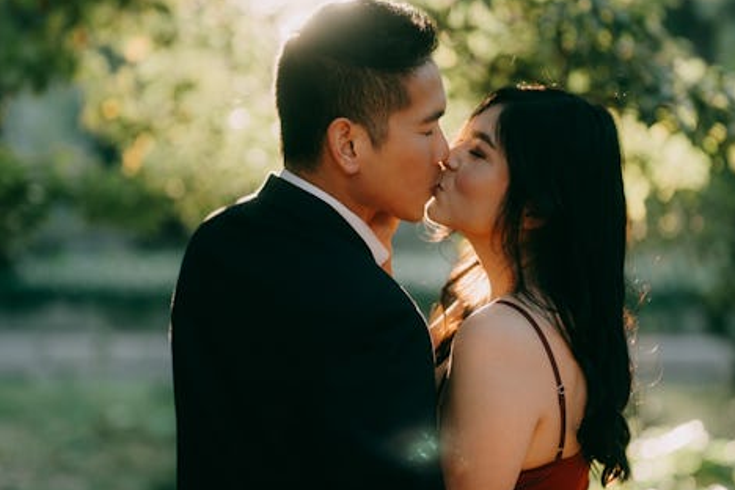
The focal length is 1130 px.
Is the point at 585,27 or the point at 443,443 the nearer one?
the point at 443,443

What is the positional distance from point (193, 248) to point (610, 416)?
1.10 meters

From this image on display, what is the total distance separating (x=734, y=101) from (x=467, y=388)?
2.59 meters

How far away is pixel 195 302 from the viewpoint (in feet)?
7.82

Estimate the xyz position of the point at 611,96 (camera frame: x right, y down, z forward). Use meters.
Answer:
(1.01, -0.61, 4.65)

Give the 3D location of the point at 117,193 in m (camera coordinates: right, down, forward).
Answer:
(-2.39, -0.49, 10.82)

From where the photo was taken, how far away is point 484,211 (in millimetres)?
2799

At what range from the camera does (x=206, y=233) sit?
2411 mm

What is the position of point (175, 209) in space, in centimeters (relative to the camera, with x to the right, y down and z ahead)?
(-174, -32, 1022)

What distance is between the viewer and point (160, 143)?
8334mm

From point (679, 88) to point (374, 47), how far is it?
250 cm

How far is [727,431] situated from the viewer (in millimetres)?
12085

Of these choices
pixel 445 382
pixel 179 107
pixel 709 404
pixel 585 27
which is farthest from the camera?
pixel 709 404

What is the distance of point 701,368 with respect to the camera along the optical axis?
1792cm

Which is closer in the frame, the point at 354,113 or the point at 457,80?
the point at 354,113

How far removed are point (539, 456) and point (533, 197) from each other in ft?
2.03

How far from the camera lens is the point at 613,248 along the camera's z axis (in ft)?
9.27

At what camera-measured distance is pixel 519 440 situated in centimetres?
253

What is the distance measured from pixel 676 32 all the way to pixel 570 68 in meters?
11.7

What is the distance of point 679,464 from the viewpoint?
595 centimetres

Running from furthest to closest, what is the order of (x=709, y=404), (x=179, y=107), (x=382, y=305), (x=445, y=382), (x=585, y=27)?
(x=709, y=404), (x=179, y=107), (x=585, y=27), (x=445, y=382), (x=382, y=305)

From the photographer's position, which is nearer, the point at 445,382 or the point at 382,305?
the point at 382,305

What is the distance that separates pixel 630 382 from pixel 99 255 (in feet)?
101
